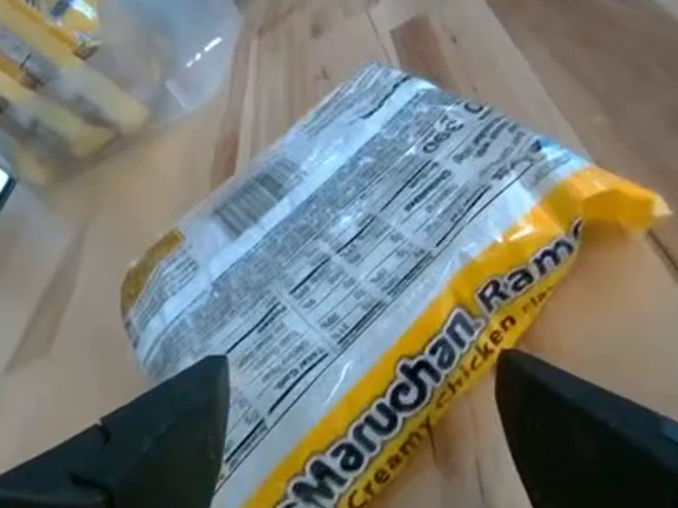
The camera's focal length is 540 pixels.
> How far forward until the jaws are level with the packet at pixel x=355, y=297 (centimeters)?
2.2
